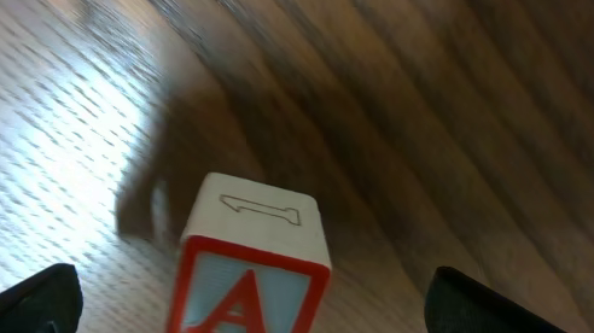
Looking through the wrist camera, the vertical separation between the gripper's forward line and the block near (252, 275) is 15 millimetres up.
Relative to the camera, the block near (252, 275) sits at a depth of 78 millimetres.
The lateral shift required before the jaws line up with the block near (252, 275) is 2 millimetres right.
